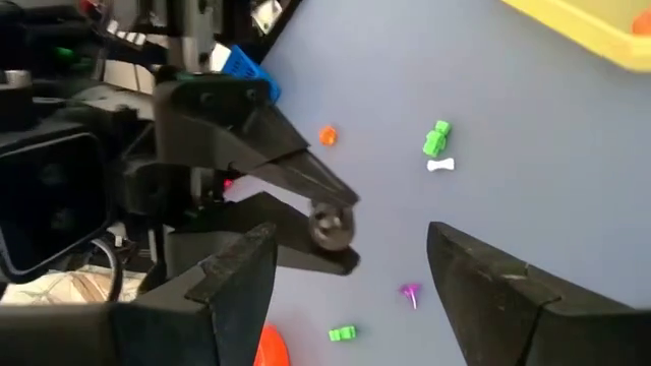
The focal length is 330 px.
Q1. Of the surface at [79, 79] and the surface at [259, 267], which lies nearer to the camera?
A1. The surface at [259, 267].

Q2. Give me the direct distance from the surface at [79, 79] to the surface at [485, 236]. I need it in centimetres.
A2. 31.4cm.

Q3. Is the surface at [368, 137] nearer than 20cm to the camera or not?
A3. No.

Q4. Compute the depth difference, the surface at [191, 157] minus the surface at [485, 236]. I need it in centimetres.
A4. -15.4cm.

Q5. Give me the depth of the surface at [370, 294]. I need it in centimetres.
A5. 35.4cm.

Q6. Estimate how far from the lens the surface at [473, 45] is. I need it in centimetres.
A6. 31.8cm.

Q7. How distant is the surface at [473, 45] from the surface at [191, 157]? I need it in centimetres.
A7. 29.8cm.

